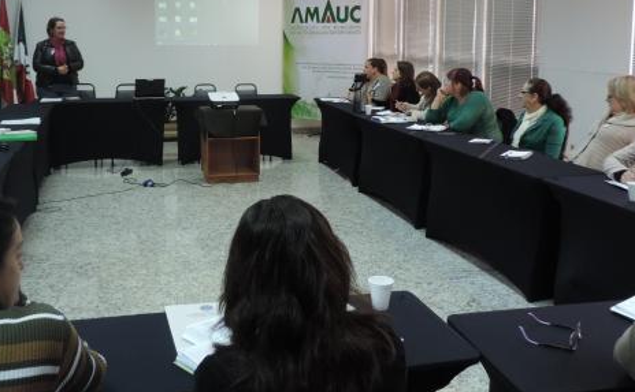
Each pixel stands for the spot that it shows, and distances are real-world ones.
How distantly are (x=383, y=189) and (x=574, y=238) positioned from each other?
2.54m

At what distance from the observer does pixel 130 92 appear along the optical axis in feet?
27.1

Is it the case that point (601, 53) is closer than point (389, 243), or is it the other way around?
point (389, 243)

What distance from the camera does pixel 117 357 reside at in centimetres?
169

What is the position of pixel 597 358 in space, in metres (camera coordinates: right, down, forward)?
(0.69, 0.40, 1.79)

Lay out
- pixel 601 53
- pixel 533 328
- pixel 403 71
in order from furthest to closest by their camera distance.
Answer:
pixel 403 71, pixel 601 53, pixel 533 328

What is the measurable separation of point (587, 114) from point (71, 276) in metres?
4.63

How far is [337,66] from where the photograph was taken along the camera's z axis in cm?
996

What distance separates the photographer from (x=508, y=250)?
13.9 feet

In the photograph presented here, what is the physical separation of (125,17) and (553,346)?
30.1 ft

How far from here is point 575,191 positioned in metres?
3.56

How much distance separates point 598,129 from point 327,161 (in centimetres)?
372

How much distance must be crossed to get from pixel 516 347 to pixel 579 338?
0.19 m

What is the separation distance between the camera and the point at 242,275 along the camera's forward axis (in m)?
1.26

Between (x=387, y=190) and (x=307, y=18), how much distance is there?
496 centimetres

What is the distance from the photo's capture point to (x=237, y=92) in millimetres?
8675

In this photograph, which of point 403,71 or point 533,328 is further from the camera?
point 403,71

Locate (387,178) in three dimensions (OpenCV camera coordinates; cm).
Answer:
(60, -15, 598)

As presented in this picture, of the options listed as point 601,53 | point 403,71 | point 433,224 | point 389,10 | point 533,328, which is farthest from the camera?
point 389,10

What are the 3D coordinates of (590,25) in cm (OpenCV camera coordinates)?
(241, -151, 621)

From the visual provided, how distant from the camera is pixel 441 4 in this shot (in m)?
8.67

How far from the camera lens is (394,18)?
394 inches

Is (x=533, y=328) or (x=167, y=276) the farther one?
(x=167, y=276)
